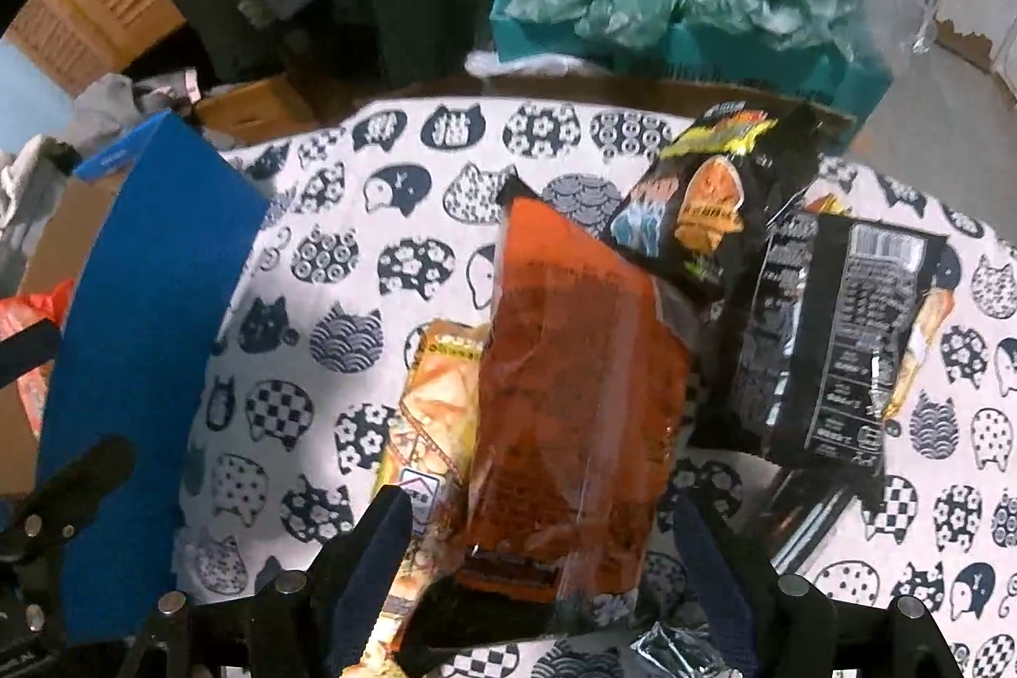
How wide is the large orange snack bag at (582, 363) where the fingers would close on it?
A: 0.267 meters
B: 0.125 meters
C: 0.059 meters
C

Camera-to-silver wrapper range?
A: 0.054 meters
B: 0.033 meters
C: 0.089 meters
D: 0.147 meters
D

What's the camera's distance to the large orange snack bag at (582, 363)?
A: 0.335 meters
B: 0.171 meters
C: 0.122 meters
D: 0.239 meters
C

